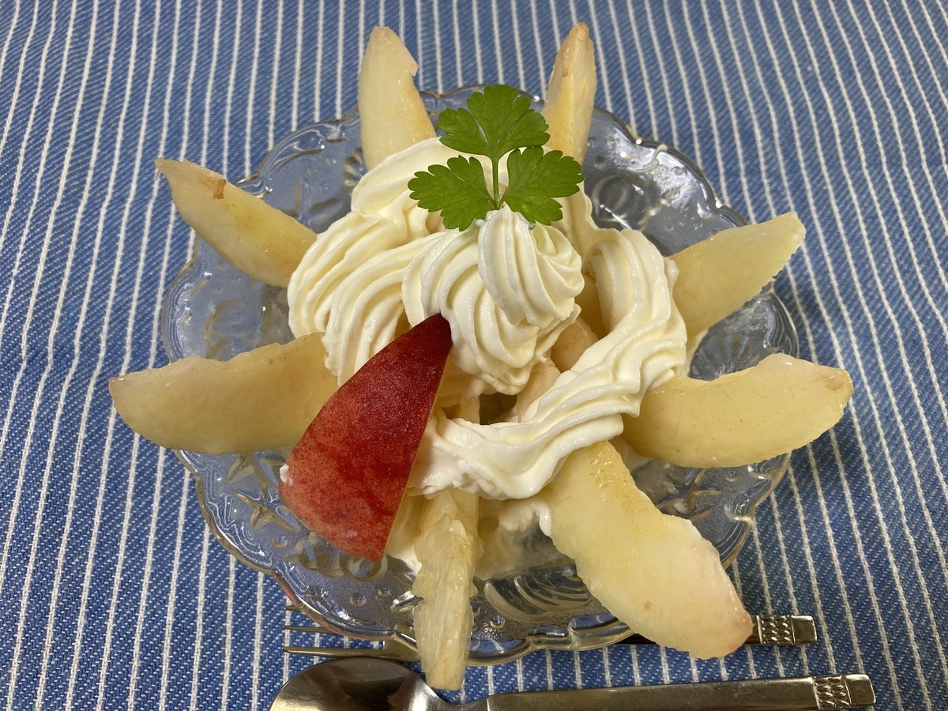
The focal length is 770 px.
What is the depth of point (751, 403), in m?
0.184
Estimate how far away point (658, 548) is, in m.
0.172
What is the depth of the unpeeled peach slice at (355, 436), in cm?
18.0
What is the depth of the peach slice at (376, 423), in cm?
18.0
